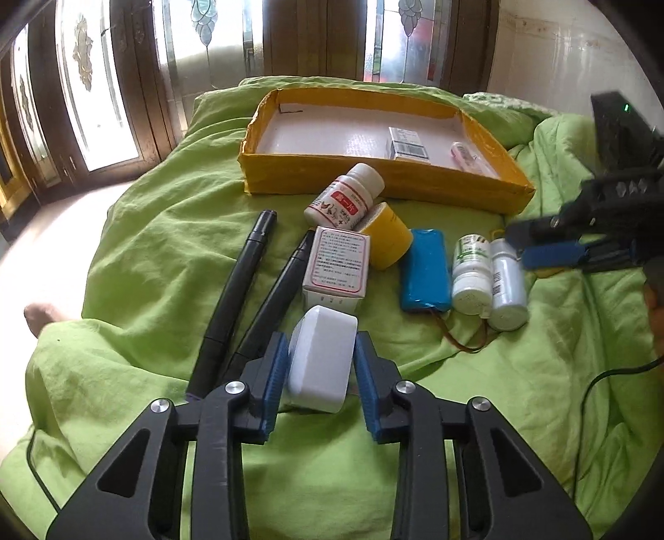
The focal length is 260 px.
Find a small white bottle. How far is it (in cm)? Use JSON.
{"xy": [347, 199], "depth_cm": 17.3}
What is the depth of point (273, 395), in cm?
7.8
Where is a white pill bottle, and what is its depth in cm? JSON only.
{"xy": [510, 300], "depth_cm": 13.8}
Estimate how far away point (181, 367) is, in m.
0.125
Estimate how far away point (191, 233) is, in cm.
17.1
